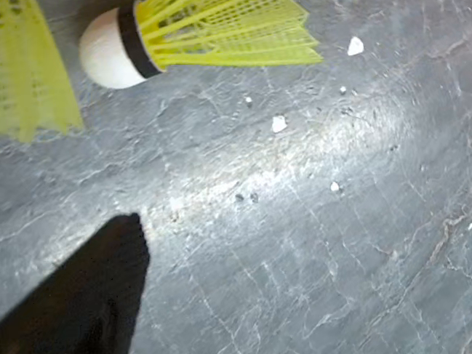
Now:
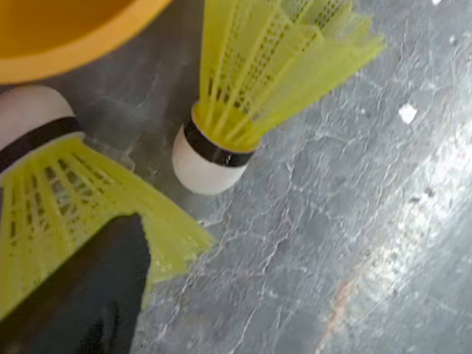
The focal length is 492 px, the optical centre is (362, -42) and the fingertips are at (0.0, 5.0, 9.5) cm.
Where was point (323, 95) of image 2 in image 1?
[229, 66]
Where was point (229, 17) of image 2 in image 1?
out of view
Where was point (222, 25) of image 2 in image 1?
out of view
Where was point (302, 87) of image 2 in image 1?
[239, 50]
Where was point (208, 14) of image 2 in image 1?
out of view
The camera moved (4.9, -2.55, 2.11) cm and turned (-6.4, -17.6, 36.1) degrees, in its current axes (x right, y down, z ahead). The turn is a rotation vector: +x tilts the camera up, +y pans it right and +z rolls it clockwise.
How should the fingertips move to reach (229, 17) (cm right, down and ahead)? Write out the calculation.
Match in image 1: out of view, so can't triangulate
Depth ≈ 14.7 cm
Right of the camera = (x - centre x) · depth / focal length = (229 - 362) · 14.7 / 492 = -4.0 cm
Down from the camera = (y - centre y) · depth / focal length = (17 - (-42)) · 14.7 / 492 = 1.8 cm
From the fingertips = (right, down, depth) - fingertips = (-4.0, 1.8, 14.7) - (0.0, 5.0, 9.5) = (-4.0, -3.2, 5.2) cm
If I closed now, would that point be between the fingertips? no
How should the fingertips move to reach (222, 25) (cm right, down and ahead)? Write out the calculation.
Match in image 1: out of view, so can't triangulate
Depth ≈ 15.1 cm
Right of the camera ≈ -4.3 cm
Down from the camera ≈ 1.9 cm
From the fingertips = (right, down, depth) - fingertips = (-4.3, 1.9, 15.1) - (0.0, 5.0, 9.5) = (-4.3, -3.1, 5.6) cm
If I closed now, would that point be between the fingertips? no
